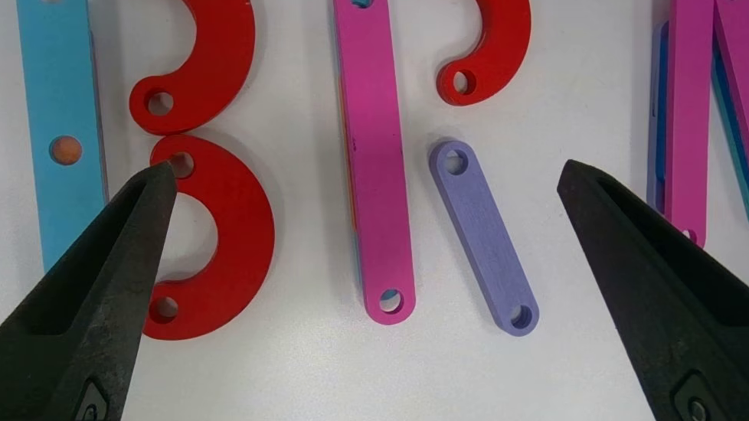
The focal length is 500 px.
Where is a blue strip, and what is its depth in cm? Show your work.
Pixel: (53, 24)
Edge pixels: (28, 114), (97, 107)
Size in pixels = sqrt((97 - 28)^2 + (114 - 107)^2) = 69 px
Actual size: about 2.1 cm
Depth = focal length * actual size / size in pixels = 500 * 2.1 / 69 = 15.2 cm
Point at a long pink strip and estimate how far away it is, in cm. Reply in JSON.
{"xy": [690, 35], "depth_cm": 21.3}
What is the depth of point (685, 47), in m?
0.213
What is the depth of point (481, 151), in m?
0.205
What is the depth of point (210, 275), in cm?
17.4
